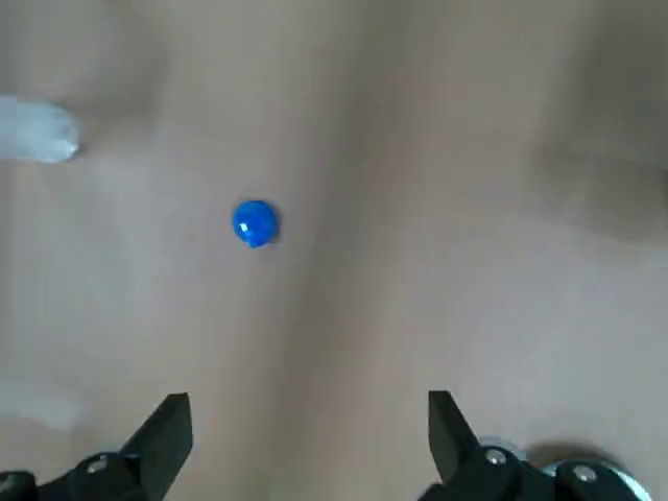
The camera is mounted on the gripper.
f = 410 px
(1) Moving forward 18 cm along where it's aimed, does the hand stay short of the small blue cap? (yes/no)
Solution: yes
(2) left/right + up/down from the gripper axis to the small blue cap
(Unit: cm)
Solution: left by 10.5 cm, up by 4.6 cm
